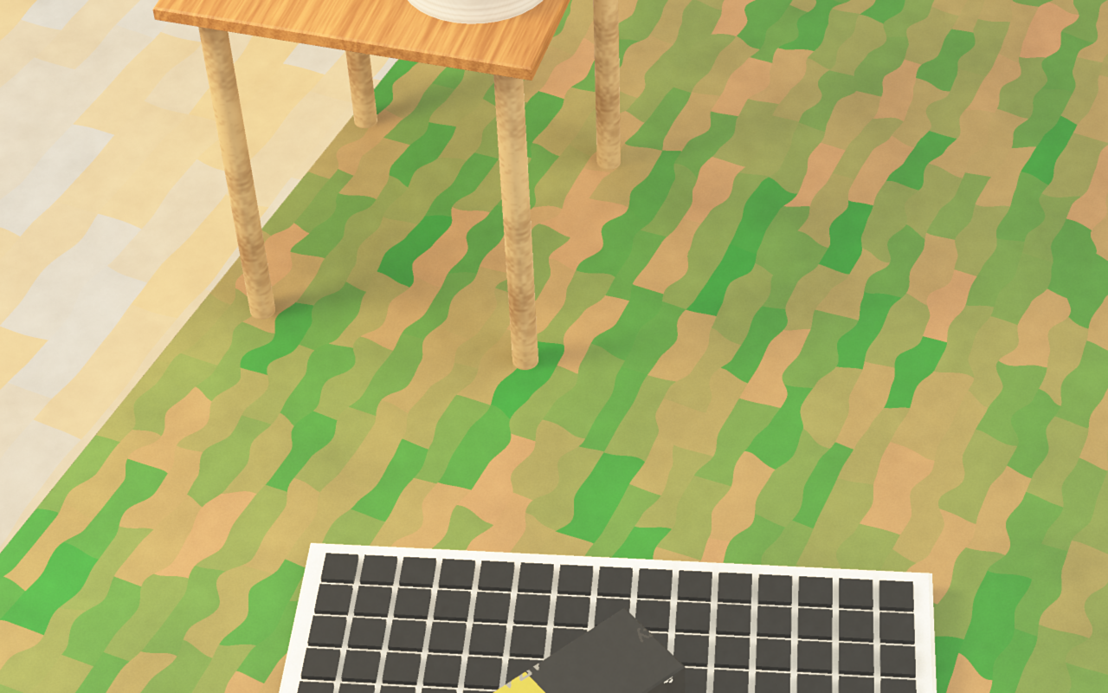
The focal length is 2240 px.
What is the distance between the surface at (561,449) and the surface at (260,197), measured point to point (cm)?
The segment joining the surface at (561,449) and the surface at (260,197) has a length of 139.4 cm.
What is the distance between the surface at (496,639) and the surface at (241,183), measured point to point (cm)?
The Euclidean distance from the surface at (496,639) to the surface at (241,183) measures 28.0 cm.
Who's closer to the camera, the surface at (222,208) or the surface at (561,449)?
The surface at (222,208) and the surface at (561,449) differ in depth, and the closer of them is the surface at (561,449).
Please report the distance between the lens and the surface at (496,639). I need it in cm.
The z-distance from the camera to the surface at (496,639) is 104.5 cm.
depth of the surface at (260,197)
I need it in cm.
The z-distance from the camera to the surface at (260,197) is 248.6 cm.
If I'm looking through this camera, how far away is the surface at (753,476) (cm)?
The surface at (753,476) lies at roughly 113.2 cm from the camera.
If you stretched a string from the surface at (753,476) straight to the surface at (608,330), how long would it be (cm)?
Measured point to point, the surface at (753,476) and the surface at (608,330) are 12.8 cm apart.
